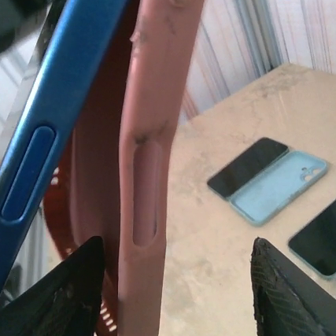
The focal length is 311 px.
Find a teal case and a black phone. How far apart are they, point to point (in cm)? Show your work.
Teal case: at (280, 185), depth ≈ 48.0 cm
Black phone: at (249, 168), depth ≈ 53.8 cm
Difference across the image ≈ 4.3 cm
Depth difference = 53.8 - 48.0 = 5.8 cm
Distance = √(difference across the image² + depth difference²) = √(4.3² + 5.8²) = 7.2 cm
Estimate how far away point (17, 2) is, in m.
0.216
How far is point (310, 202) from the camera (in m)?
0.439
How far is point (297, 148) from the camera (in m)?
0.537
